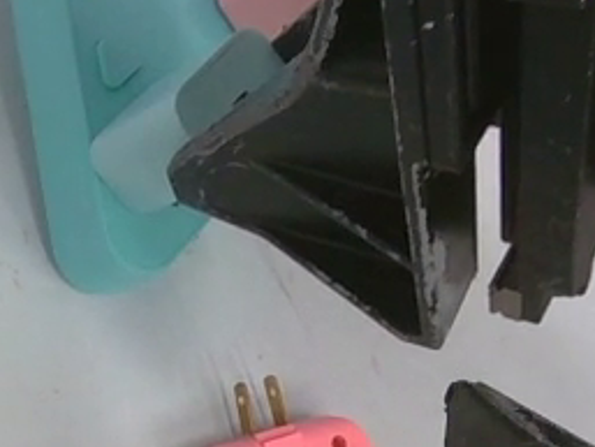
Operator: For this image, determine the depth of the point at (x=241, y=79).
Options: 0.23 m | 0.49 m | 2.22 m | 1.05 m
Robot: 0.23 m
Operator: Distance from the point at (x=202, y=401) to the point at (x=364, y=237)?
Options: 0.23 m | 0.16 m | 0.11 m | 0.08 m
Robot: 0.11 m
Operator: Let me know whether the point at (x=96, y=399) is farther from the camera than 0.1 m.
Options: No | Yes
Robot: Yes
